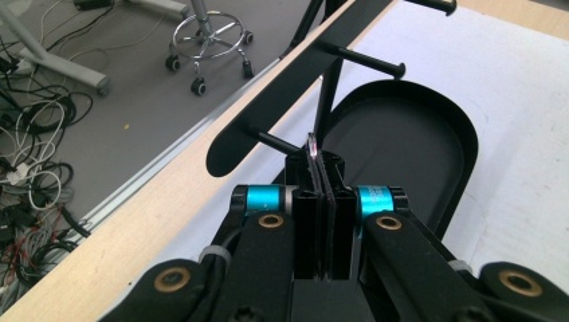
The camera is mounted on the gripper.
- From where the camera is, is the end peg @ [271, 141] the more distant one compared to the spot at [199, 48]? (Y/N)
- N
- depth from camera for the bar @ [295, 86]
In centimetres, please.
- Approximately 14.3 centimetres.
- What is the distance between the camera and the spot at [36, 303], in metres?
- The spot at [36, 303] sits about 0.276 metres away.
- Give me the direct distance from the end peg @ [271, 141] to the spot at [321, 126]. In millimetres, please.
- Around 142 millimetres.
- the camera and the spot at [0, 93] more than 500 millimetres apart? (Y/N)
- Y
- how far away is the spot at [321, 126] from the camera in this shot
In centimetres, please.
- About 25.9 centimetres.
